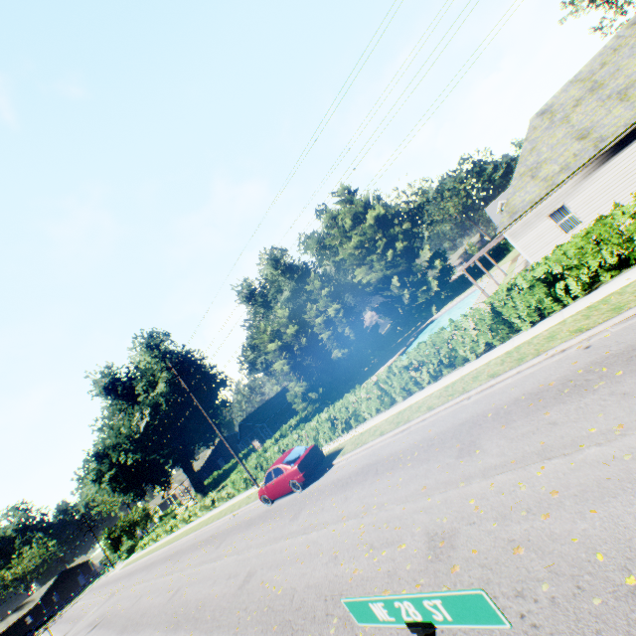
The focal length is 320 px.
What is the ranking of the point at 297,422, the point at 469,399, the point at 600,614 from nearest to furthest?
the point at 600,614 → the point at 469,399 → the point at 297,422

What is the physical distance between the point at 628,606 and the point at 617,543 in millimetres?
715

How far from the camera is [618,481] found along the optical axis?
14.0ft

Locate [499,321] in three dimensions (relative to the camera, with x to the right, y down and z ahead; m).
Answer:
(7.05, 0.14, 12.36)

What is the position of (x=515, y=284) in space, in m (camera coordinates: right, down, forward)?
(7.56, -1.28, 12.19)

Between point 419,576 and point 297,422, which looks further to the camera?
point 297,422

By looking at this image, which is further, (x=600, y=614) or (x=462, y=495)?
(x=462, y=495)

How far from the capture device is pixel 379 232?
47875mm

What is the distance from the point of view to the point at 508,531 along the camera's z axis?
483 centimetres

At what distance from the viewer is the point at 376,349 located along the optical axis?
1865 inches

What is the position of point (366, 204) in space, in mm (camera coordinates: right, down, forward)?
(7389, -17443, 48750)

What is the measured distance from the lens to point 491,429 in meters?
7.70

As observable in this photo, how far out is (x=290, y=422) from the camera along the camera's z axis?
34.2 meters

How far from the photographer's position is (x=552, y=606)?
11.7 ft

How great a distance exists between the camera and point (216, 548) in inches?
680

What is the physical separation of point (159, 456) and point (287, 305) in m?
26.8

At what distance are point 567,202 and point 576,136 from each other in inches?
142

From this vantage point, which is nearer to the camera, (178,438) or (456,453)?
(456,453)

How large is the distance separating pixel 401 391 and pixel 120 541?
2930 inches

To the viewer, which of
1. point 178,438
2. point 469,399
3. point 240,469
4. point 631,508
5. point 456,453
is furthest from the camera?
point 178,438

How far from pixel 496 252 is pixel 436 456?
157ft

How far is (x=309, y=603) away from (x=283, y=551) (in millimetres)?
3848

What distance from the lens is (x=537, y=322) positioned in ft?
38.4
